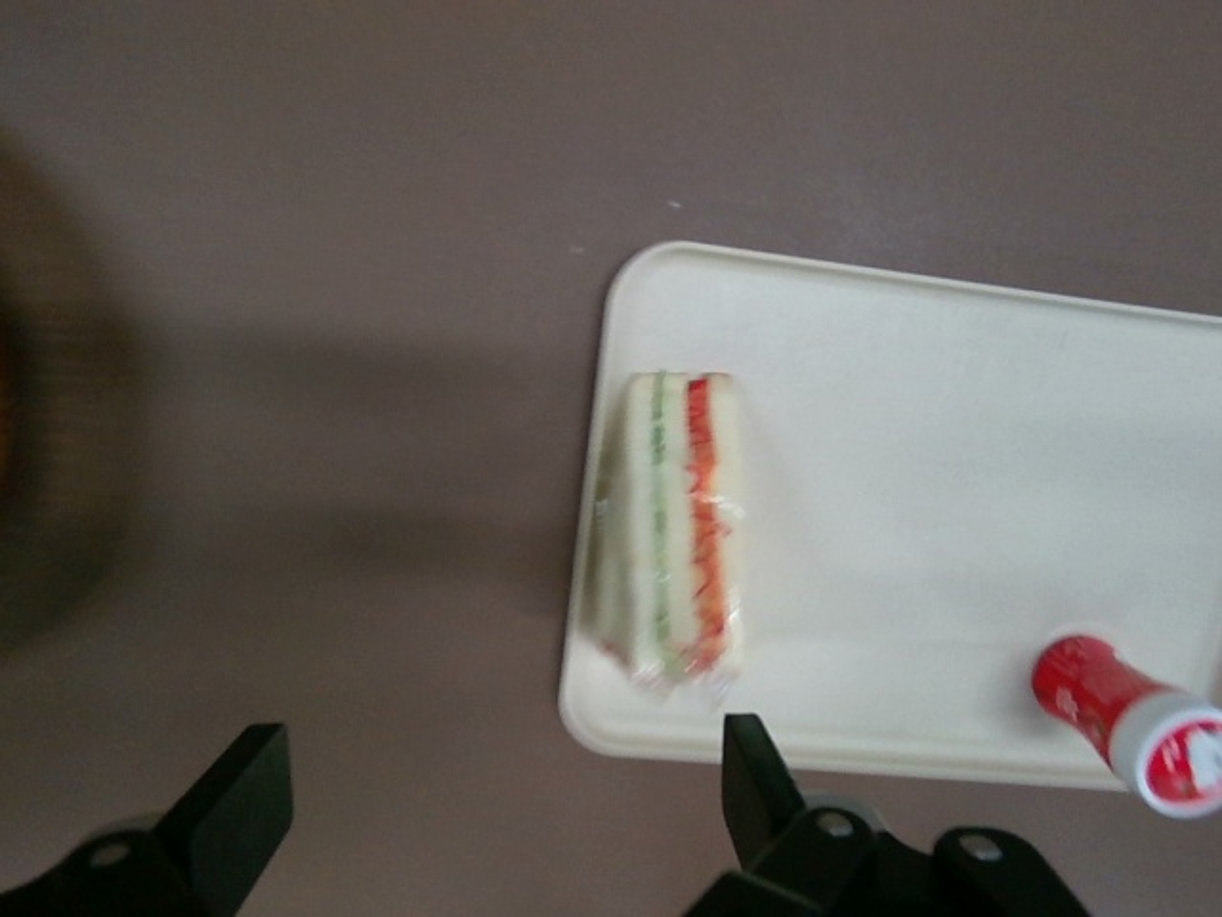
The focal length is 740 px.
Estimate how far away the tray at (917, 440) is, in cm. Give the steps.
Physical size ~ 26.8 cm
Opposite edges: (879, 772), (934, 280)
Size in pixels = sqrt((934 - 879)**2 + (772 - 280)**2) = 495 px
Depth = focal length * physical size / size in pixels = 740 * 26.8 / 495 = 40.1 cm
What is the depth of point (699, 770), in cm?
41.0
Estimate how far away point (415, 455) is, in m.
0.363
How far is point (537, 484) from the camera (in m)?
0.370
